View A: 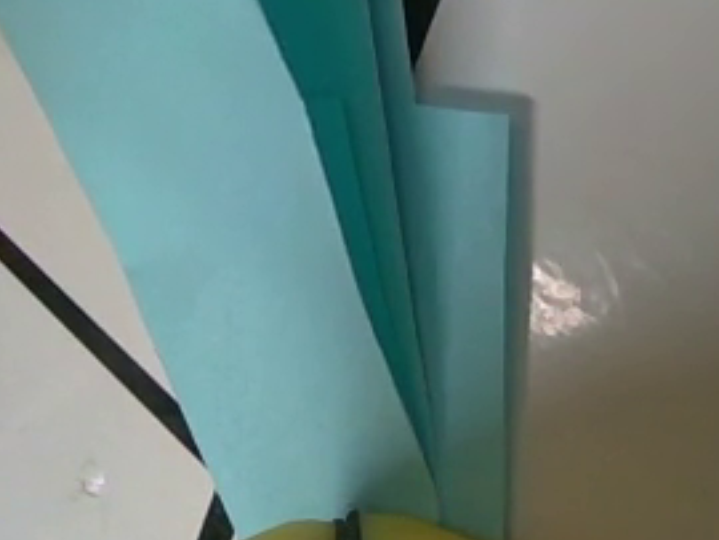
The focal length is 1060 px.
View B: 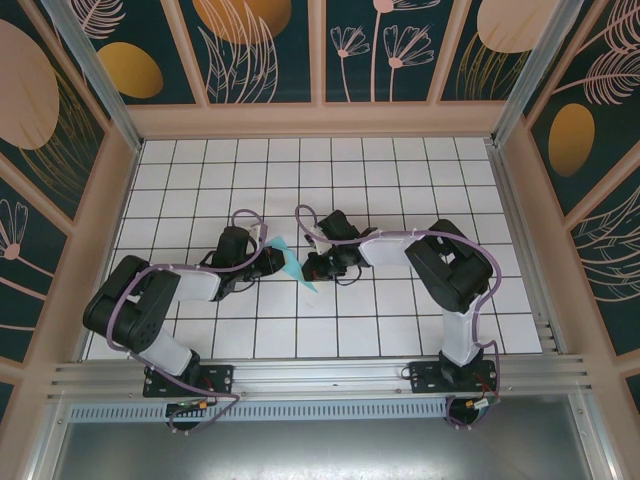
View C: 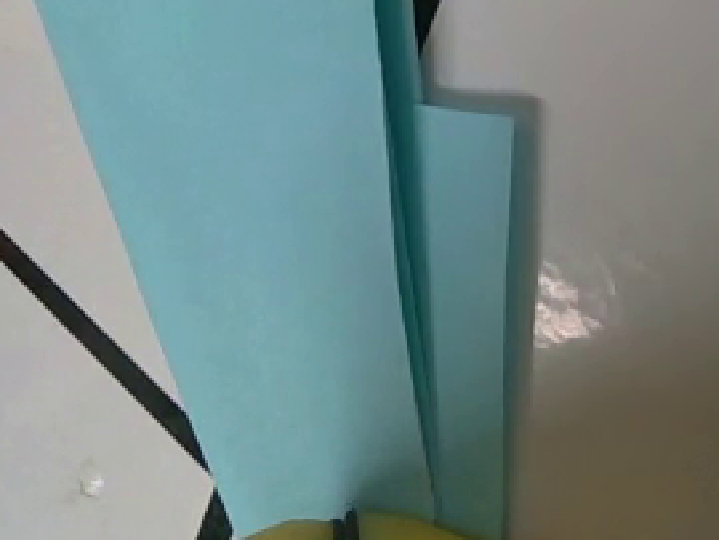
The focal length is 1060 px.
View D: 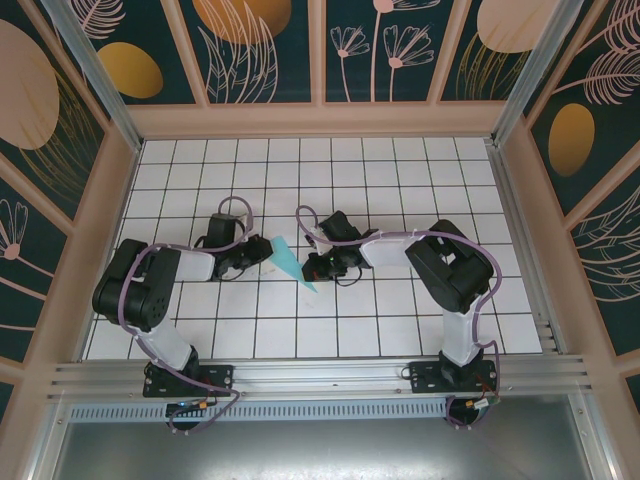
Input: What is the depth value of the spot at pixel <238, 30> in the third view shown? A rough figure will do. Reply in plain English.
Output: Looks like 9 centimetres.
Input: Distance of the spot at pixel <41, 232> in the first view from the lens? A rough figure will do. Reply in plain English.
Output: I'd estimate 12 centimetres.
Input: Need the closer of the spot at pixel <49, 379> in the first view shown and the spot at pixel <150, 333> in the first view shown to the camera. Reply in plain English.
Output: That's the spot at pixel <150, 333> in the first view shown.
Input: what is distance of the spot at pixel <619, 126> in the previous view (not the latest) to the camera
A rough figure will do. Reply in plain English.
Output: About 7 centimetres from the camera.
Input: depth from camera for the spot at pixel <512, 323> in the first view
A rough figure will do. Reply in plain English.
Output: It's 8 centimetres away.
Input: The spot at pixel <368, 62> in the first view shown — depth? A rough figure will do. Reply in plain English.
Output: Roughly 8 centimetres from the viewpoint.
